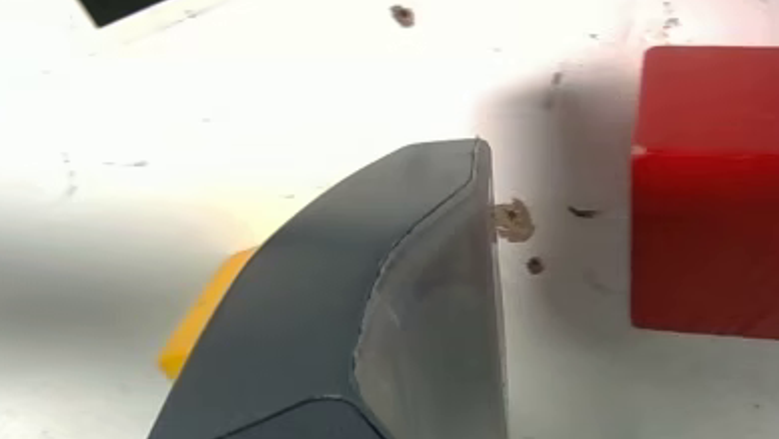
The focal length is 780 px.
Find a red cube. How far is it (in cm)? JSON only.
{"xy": [759, 193], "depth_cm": 12.5}
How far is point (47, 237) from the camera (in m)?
0.23
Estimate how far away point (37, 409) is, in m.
0.29
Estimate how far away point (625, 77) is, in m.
0.16
